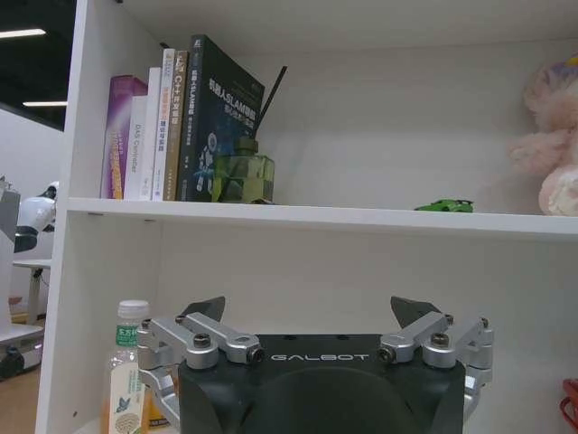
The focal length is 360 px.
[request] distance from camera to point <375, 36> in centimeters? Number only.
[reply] 60.5
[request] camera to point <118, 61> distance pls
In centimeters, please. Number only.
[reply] 56.9
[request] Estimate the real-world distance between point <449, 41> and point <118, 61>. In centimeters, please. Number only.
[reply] 55.6
